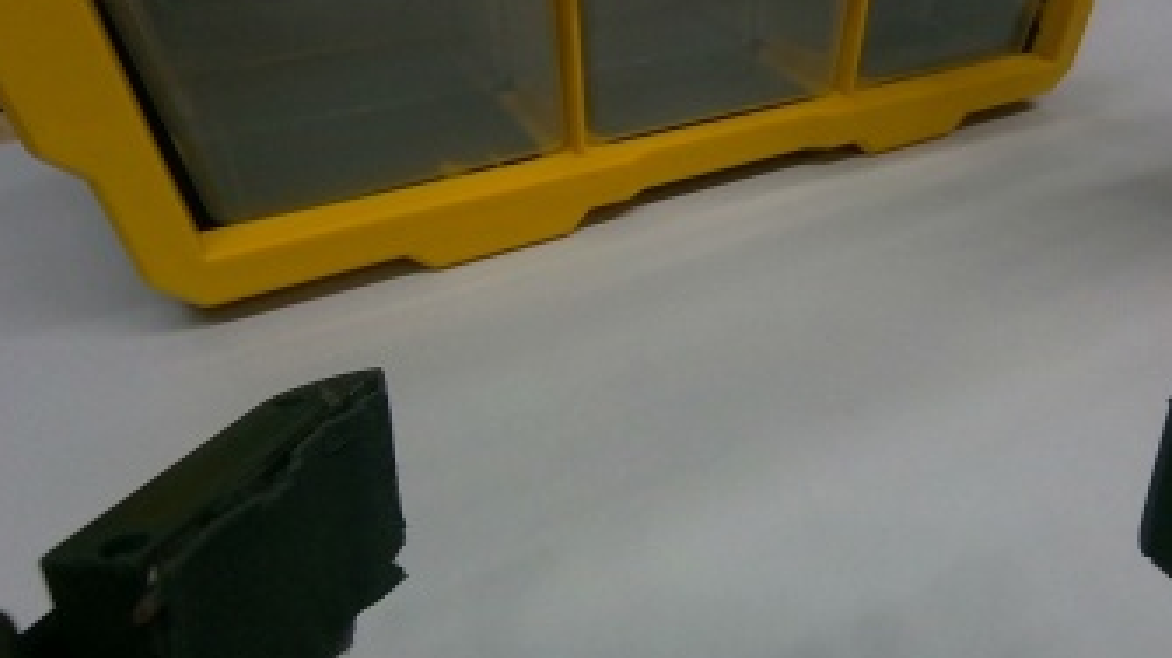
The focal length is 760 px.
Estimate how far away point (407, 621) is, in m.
0.159
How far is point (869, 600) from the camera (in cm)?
16.7
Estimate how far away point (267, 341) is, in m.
0.222
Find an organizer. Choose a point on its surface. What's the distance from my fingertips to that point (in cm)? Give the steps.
Where the fingertips would meet: at (764, 425), depth ≈ 11.4 cm
Organizer: at (320, 113), depth ≈ 22.0 cm
Forward = object depth - fingertip depth = 22.0 - 11.4 = 10.6 cm
Right of the fingertips ≈ -12.0 cm
Down from the fingertips ≈ -8.4 cm
Straight-line distance = sqrt(forward^2 + right^2 + down^2) = sqrt(10.6^2 + (-12.0)^2 + (-8.4)^2) = 18.1 cm
